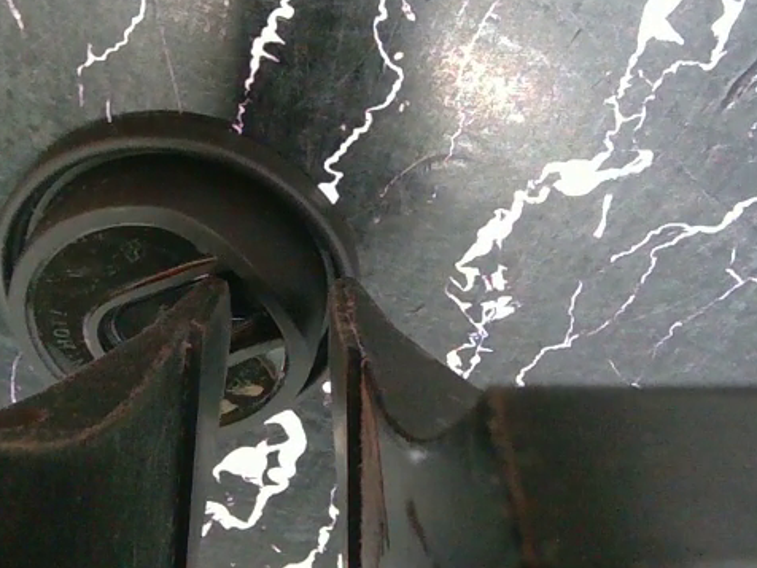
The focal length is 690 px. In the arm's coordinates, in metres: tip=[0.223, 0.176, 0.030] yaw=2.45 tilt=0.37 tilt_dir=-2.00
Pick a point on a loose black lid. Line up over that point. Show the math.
Loose black lid: at (167, 250)
Where the gripper would land: (273, 290)
Offset right in the picture ≈ -0.023 m
Offset up in the picture ≈ 0.009 m
Picture right, in the arm's axes = (cos(yaw), sin(yaw)) = (cos(2.45), sin(2.45)) = (-0.770, 0.638)
Picture up, in the arm's axes = (-sin(yaw), cos(yaw)) = (-0.638, -0.770)
Move = offset right × picture right + offset up × picture up = -0.023 × (-0.770, 0.638) + 0.009 × (-0.638, -0.770) = (0.012, -0.022) m
Goal = tip + move = (0.223, 0.176) + (0.012, -0.022) = (0.235, 0.154) m
Distance to move = √(0.012² + (-0.022)²) = 0.025 m
Already lined up (within 0.02 m)? 0.025 ≥ 0.02, so no
